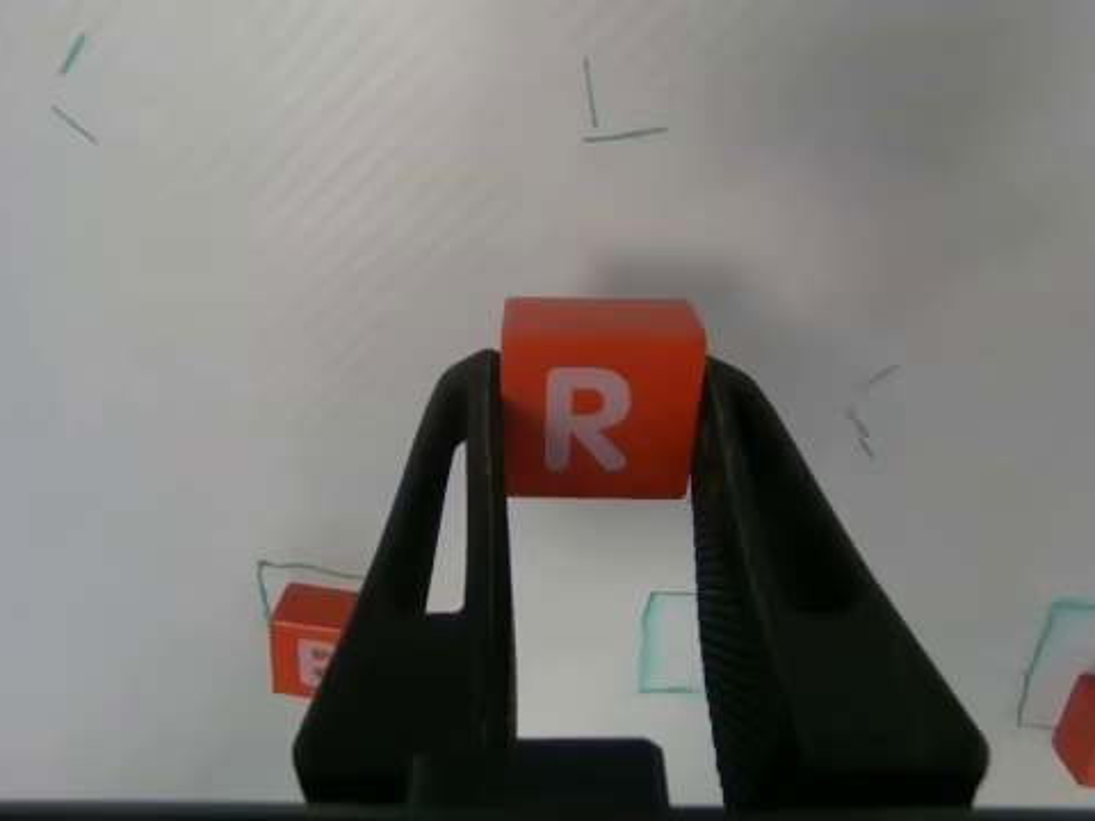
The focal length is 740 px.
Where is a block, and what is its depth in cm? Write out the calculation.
Position in the image: (603, 356)
Opposite edges: (603, 299), (603, 496)
Span in pixels = 496 - 299 = 197 px
Physical span ≈ 3.0 cm
Distance from the camera = focal length × physical span / span in pixels = 740 × 3.0 / 197 = 11.3 cm
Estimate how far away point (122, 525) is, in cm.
20.2
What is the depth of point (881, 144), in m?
0.144
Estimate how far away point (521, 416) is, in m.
0.109
